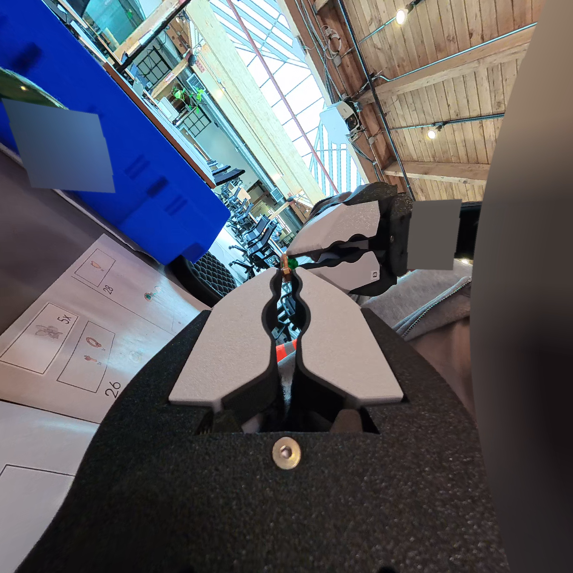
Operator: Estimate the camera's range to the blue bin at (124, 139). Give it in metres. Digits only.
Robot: 0.222
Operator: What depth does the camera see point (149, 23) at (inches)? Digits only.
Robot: 147.1
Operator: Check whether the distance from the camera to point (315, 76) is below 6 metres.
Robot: yes
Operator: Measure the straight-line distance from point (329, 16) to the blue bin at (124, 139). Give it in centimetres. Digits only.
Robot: 474.1
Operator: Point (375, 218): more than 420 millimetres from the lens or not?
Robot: no
